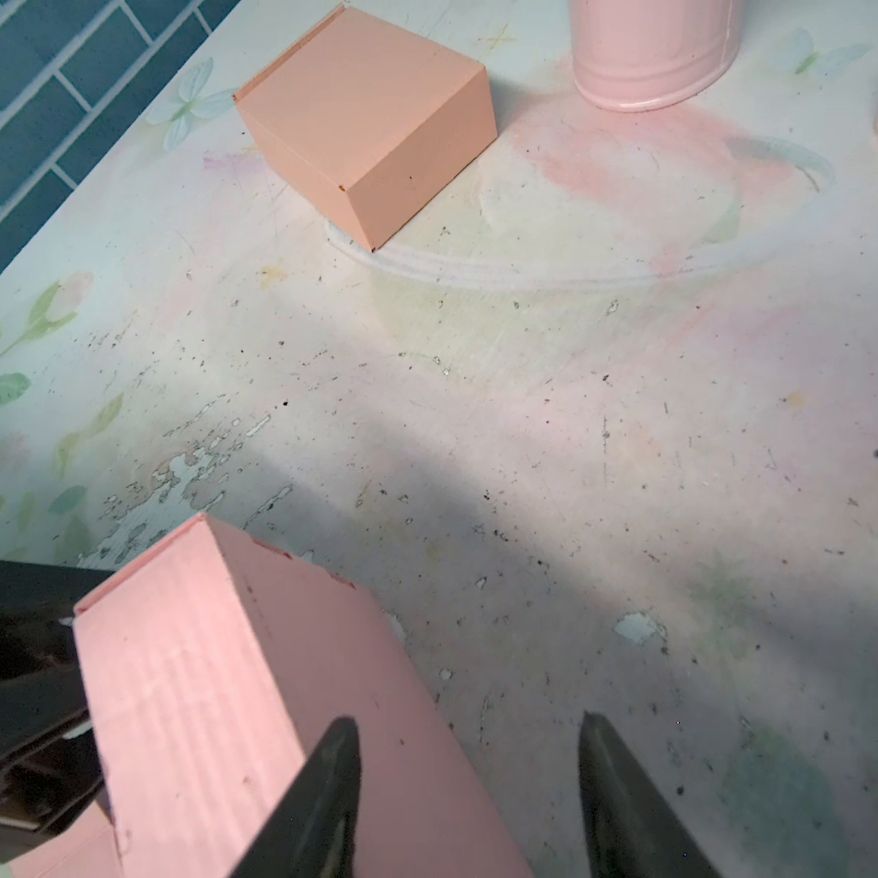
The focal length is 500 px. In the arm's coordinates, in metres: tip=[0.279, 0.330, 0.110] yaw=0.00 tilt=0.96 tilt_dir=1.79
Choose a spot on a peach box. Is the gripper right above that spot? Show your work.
Peach box: at (370, 111)
Going straight down, the gripper lands at: (540, 732)
Offset right in the picture ≈ -0.066 m
Offset up in the picture ≈ 0.298 m
Picture right, in the arm's axes = (cos(yaw), sin(yaw)) = (cos(0.00), sin(0.00)) = (1.000, 0.000)
Picture up, in the arm's axes = (-sin(yaw), cos(yaw)) = (0.000, 1.000)
Move = offset right × picture right + offset up × picture up = -0.066 × (1.000, 0.000) + 0.298 × (0.000, 1.000) = (-0.066, 0.298) m
Target = tip + move = (0.279, 0.330) + (-0.066, 0.298) = (0.213, 0.628) m
Length of the move = √((-0.066)² + 0.298²) = 0.305 m
Lined up (within 0.02 m)? 0.305 ≥ 0.02, so no
